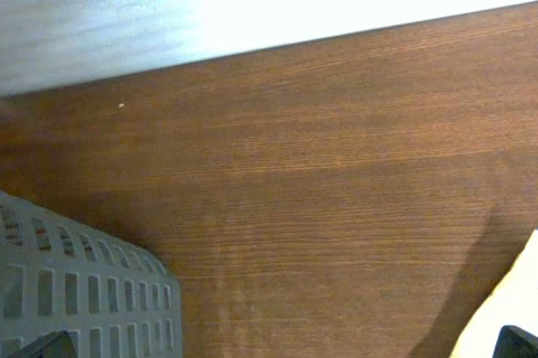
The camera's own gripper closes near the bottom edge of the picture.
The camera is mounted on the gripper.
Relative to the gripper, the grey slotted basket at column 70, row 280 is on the left.
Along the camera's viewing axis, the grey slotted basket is 283 mm out.
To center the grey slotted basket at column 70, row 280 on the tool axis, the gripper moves 146 mm to the left and 100 mm down.
